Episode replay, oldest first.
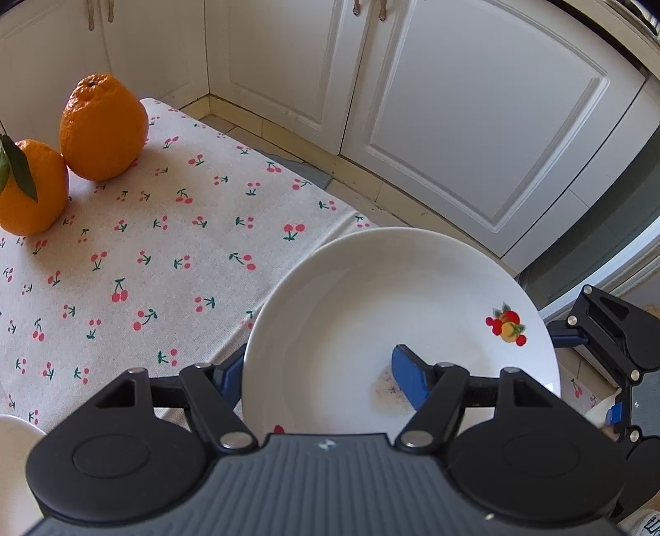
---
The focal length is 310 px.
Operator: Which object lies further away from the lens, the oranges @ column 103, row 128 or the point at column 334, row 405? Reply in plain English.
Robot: When the oranges @ column 103, row 128 and the point at column 334, row 405 are compared by camera distance, the farther is the oranges @ column 103, row 128.
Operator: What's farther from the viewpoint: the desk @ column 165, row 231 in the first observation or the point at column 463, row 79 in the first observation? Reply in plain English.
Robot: Ranking the desk @ column 165, row 231 in the first observation and the point at column 463, row 79 in the first observation by depth, the farther comes out as the point at column 463, row 79 in the first observation.
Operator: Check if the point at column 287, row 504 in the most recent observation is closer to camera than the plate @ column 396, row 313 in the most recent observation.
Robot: Yes.
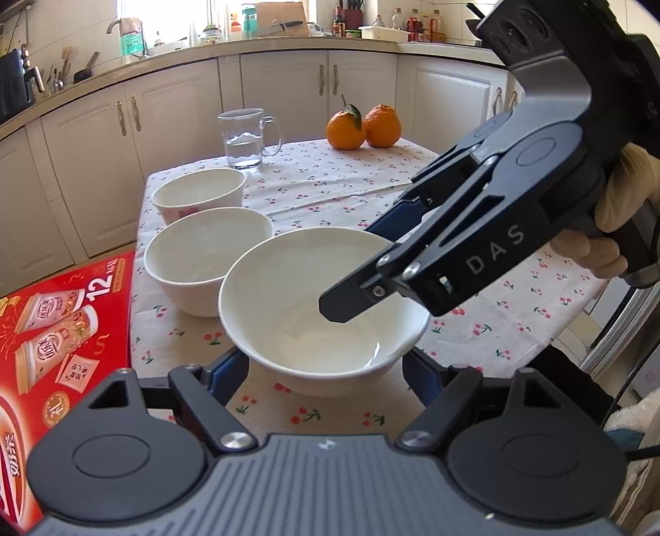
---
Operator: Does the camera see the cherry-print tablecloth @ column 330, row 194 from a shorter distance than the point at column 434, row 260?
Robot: No.
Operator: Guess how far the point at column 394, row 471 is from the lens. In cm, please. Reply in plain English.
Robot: The distance between the lens and the point at column 394, row 471 is 4.8 centimetres.
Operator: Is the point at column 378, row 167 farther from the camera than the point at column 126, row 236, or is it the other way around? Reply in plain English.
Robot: Of the point at column 378, row 167 and the point at column 126, row 236, the one sitting further away is the point at column 126, row 236.
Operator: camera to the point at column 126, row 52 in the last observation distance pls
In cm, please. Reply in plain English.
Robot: Judging by eye, the point at column 126, row 52 in the last observation is 96.0 centimetres from the camera.
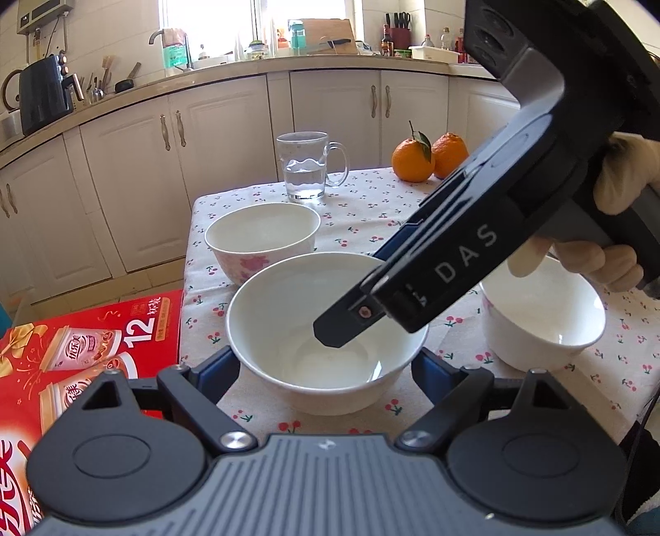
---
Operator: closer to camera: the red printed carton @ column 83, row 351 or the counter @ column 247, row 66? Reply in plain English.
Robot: Between the red printed carton @ column 83, row 351 and the counter @ column 247, row 66, the one closer to the camera is the red printed carton.
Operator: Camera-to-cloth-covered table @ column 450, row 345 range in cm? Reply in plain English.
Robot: Along the camera's viewing axis, the cloth-covered table @ column 450, row 345 is 22.4 centimetres out.
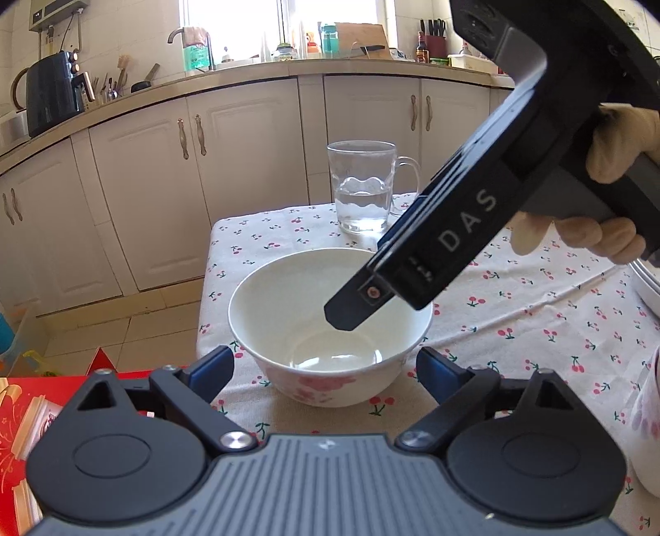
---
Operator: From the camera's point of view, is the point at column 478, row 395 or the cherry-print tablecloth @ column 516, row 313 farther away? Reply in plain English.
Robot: Depth comparison of the cherry-print tablecloth @ column 516, row 313 and the point at column 478, row 395: the farther is the cherry-print tablecloth @ column 516, row 313.
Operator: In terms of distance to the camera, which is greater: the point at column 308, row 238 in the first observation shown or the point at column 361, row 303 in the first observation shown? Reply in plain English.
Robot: Of the two, the point at column 308, row 238 in the first observation shown and the point at column 361, row 303 in the first observation shown, the farther is the point at column 308, row 238 in the first observation shown.
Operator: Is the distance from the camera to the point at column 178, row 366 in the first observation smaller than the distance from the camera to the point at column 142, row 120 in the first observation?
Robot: Yes.
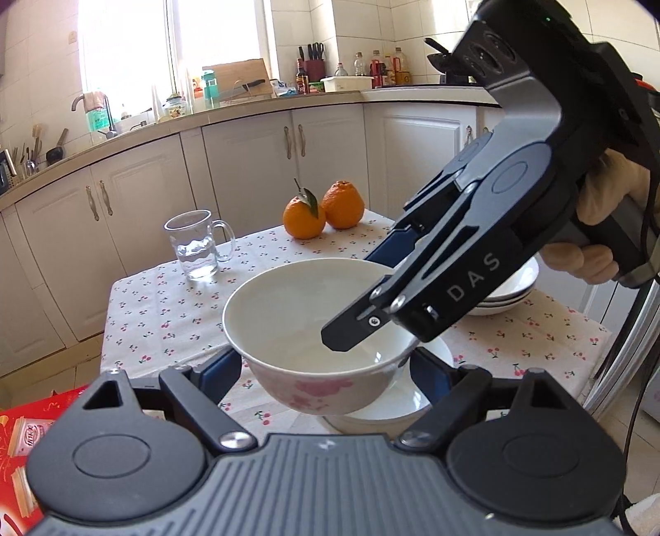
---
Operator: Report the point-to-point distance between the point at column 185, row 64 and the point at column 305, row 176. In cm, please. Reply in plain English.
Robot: The Euclidean distance from the point at column 185, row 64 to the point at column 305, row 176 measures 100.3 centimetres.
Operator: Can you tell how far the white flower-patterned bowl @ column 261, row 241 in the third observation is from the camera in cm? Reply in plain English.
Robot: The white flower-patterned bowl @ column 261, row 241 in the third observation appears at a camera distance of 32.7 centimetres.
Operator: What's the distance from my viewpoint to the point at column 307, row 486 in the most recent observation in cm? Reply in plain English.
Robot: From where the picture was taken, the point at column 307, row 486 in the most recent observation is about 4.5 centimetres away.
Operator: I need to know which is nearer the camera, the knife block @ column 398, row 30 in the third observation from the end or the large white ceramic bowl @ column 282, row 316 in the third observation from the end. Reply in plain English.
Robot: Checking the knife block @ column 398, row 30 in the third observation from the end against the large white ceramic bowl @ column 282, row 316 in the third observation from the end, the one with less depth is the large white ceramic bowl.
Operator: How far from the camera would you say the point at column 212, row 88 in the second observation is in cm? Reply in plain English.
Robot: From the lens, the point at column 212, row 88 in the second observation is about 96.6 centimetres away.
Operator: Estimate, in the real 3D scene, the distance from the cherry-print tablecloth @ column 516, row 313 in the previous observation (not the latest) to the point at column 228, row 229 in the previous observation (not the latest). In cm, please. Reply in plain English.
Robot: distance from the cherry-print tablecloth @ column 516, row 313 in the previous observation (not the latest) to the point at column 228, row 229 in the previous observation (not the latest) is roughly 34.4 centimetres
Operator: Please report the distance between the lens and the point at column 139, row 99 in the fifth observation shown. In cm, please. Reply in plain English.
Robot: The point at column 139, row 99 in the fifth observation shown has a depth from the camera of 120.0 centimetres.
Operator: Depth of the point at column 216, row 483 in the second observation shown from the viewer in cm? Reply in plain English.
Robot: The scene depth at the point at column 216, row 483 in the second observation shown is 4.3 centimetres.
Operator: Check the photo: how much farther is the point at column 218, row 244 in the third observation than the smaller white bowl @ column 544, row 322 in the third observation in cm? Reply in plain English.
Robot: The depth of the point at column 218, row 244 in the third observation exceeds that of the smaller white bowl @ column 544, row 322 in the third observation by 6.2 centimetres.
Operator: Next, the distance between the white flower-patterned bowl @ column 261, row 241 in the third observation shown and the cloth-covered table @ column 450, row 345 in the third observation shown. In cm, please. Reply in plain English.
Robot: The white flower-patterned bowl @ column 261, row 241 in the third observation shown and the cloth-covered table @ column 450, row 345 in the third observation shown sit about 21.7 centimetres from each other.
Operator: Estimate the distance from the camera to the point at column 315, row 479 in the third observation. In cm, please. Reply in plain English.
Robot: The z-distance from the camera to the point at column 315, row 479 in the third observation is 4.7 centimetres.
